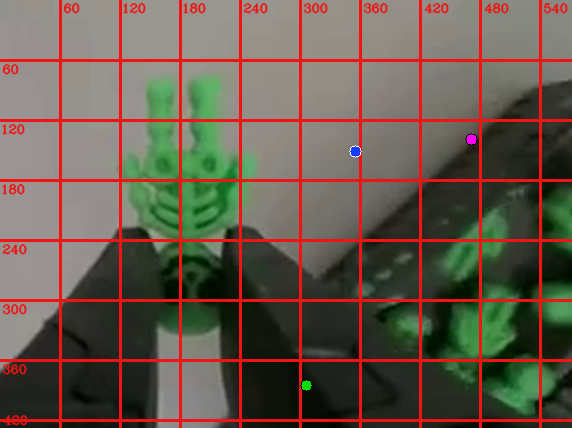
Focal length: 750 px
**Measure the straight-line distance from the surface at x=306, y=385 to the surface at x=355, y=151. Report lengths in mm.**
192

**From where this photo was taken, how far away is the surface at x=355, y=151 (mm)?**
259

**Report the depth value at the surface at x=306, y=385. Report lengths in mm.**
72

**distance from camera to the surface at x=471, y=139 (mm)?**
269

